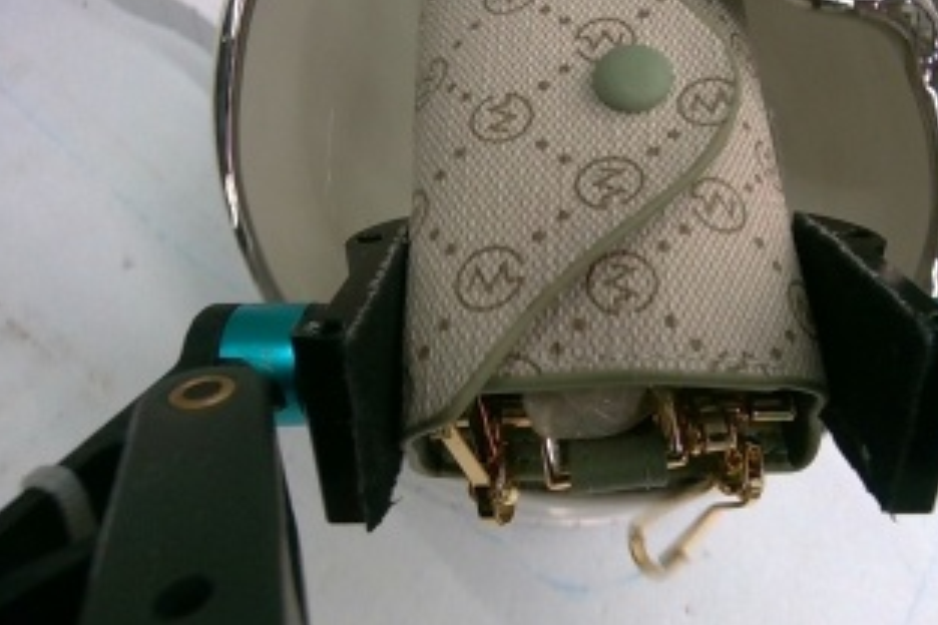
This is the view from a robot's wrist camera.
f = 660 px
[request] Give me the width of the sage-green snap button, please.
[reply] 11 millimetres
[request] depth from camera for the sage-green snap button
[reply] 92 millimetres
